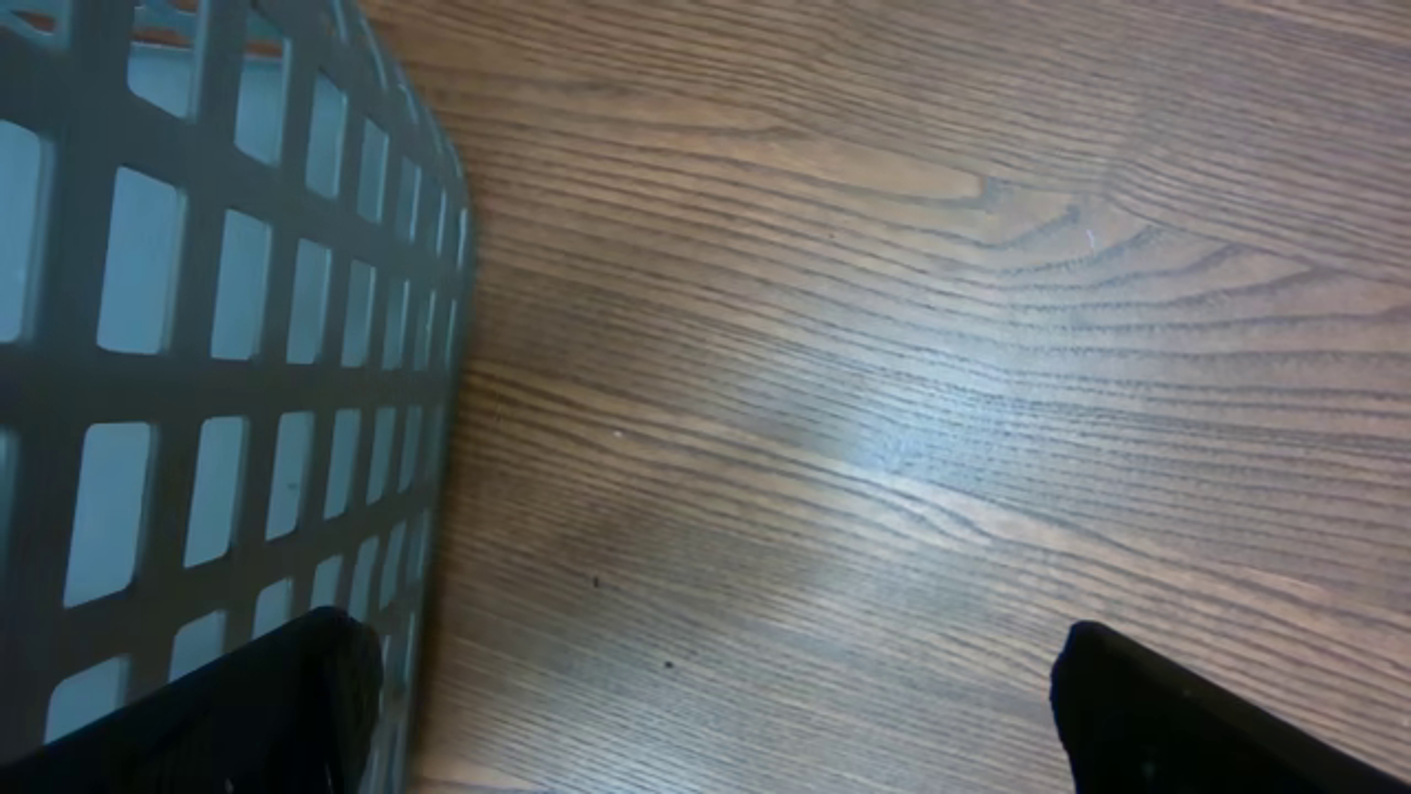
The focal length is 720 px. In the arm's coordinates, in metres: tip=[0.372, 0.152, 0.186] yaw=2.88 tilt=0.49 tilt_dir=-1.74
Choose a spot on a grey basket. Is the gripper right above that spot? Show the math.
Grey basket: pixel (261, 477)
Going straight down, the gripper lands at: (730, 496)
Gap right in the picture ≈ -0.094 m
Gap up in the picture ≈ 0.019 m
Picture right, in the arm's axes = (cos(yaw), sin(yaw)) = (cos(2.88), sin(2.88)) = (-0.966, 0.259)
Picture up, in the arm's axes = (-sin(yaw), cos(yaw)) = (-0.259, -0.966)
Move = gap right × picture right + gap up × picture up = -0.094 × (-0.966, 0.259) + 0.019 × (-0.259, -0.966) = (0.086, -0.043) m
New position = tip + move = (0.372, 0.152) + (0.086, -0.043) = (0.458, 0.109) m
Distance to move = √(0.086² + (-0.043)²) = 0.096 m
Lined up (within 0.02 m)? 0.096 ≥ 0.02, so no
